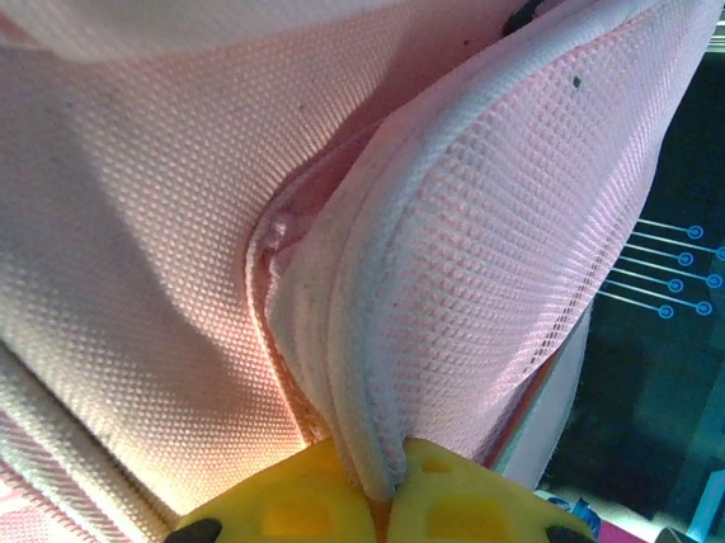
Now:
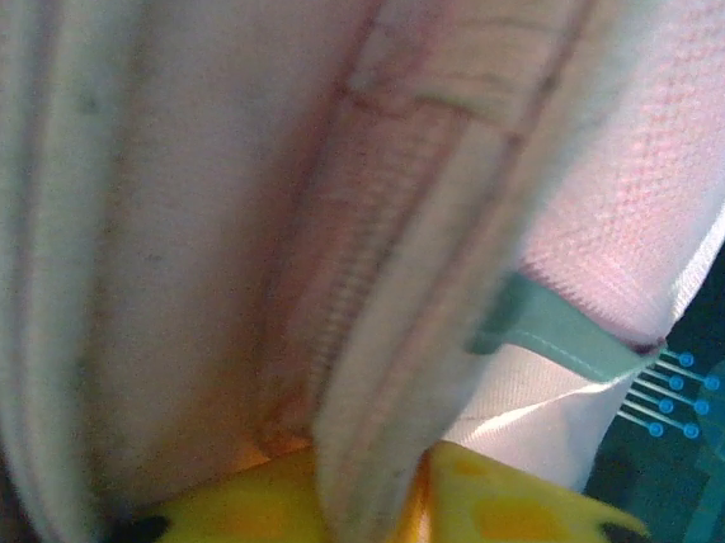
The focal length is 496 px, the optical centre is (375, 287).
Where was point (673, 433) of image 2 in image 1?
[685, 312]
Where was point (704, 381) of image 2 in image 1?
[715, 252]
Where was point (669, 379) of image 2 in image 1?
[678, 256]
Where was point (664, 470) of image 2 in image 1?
[677, 352]
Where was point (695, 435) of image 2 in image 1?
[708, 312]
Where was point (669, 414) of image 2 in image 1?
[679, 293]
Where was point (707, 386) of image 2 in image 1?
[720, 257]
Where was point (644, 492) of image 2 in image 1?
[657, 378]
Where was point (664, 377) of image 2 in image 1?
[672, 254]
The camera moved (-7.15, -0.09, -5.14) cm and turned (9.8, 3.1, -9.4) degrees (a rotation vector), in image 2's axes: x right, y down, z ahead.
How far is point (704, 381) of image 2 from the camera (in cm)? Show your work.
Match in image 1: (715, 252)
Lens distortion: small
With the camera's turn undone = (715, 252) rotated by (-9.8, -3.1, 9.4) degrees = (675, 389)
Disparity in x = 675 - 704 = -29 px
Pixels from centre = 675 - 375 = 300 px
Depth = (focal length * move right - pixels from centre * move ahead) / disparity = (496 * (-7.15) - 300 * (-5.14)) / (-29) = (-3546.4 - (-1542)) / (-29) = -2004.4 / (-29) = 69.1 cm
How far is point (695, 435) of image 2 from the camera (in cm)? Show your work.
Match in image 1: (708, 312)
Lens distortion: small
With the camera's turn undone = (708, 312) rotated by (-9.8, -3.1, 9.4) degrees = (665, 448)
Disparity in x = 665 - 695 = -30 px
Pixels from centre = 665 - 375 = 290 px
Depth = (focal length * move right - pixels from centre * move ahead) / disparity = (496 * (-7.15) - 290 * (-5.14)) / (-30) = (-3546.4 - (-1490.6)) / (-30) = -2055.8 / (-30) = 68.5 cm
